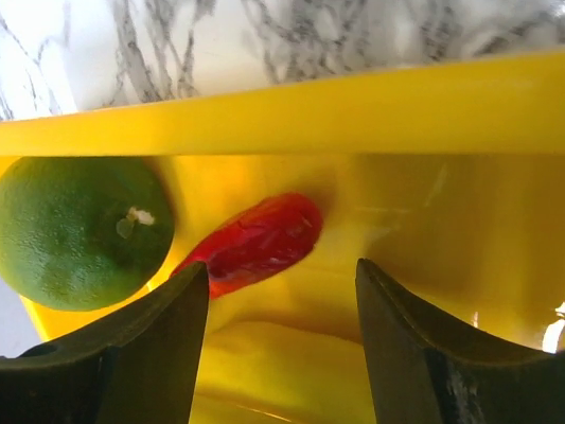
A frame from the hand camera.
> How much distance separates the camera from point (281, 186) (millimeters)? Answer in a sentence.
The camera is 158mm from point (281, 186).
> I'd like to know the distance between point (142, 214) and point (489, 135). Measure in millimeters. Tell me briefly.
About 159mm apart.
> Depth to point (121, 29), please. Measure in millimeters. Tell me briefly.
Somewhere near 182mm.
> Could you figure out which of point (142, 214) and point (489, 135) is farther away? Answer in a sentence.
Point (142, 214) sits farther back.
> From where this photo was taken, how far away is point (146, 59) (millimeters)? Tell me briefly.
180mm.
